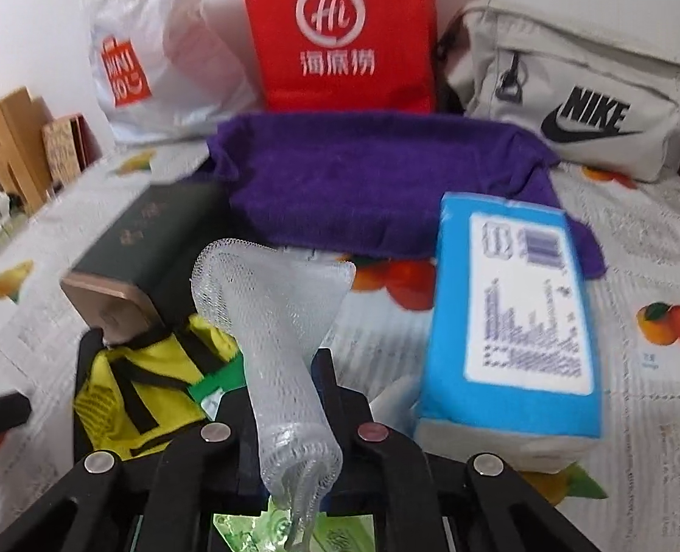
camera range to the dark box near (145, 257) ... 21 centimetres.
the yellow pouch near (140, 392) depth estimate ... 17 centimetres.
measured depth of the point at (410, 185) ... 35 centimetres.
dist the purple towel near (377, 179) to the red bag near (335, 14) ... 21 centimetres.
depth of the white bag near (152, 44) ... 35 centimetres.
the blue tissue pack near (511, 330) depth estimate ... 16 centimetres.
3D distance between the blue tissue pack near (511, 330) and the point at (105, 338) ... 26 centimetres.
